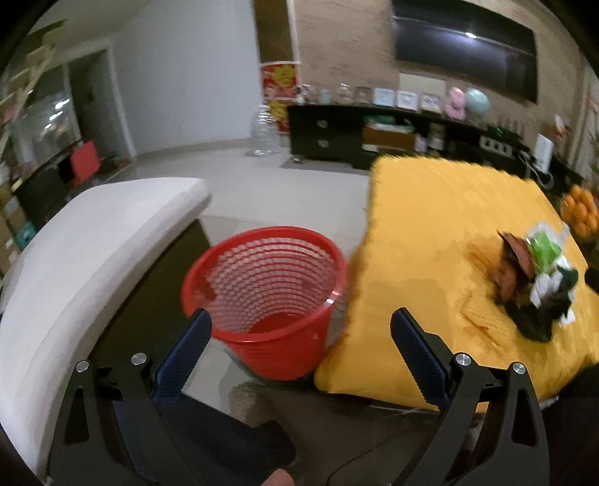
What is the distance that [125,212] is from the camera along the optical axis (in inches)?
16.61

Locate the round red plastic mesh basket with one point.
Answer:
(264, 299)

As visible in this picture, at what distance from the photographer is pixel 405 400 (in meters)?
0.17

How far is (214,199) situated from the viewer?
1351mm

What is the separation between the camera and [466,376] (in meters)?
0.05

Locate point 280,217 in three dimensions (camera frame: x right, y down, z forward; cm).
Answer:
(-9.5, -15.5, 111.2)

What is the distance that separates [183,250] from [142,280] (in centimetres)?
14.3

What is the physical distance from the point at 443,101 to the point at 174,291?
5.547 feet

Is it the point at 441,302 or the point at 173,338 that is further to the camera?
the point at 441,302

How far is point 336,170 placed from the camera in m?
1.46

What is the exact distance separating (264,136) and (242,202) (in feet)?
2.74

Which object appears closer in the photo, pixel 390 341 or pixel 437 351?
pixel 437 351

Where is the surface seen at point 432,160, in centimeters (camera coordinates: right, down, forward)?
(39.8, -26.8, 57.8)

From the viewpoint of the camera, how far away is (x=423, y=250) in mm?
309

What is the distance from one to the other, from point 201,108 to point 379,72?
5.849 ft

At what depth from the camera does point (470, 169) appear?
545mm

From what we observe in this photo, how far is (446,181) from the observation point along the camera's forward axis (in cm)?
47.5

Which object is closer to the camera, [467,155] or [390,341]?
[390,341]
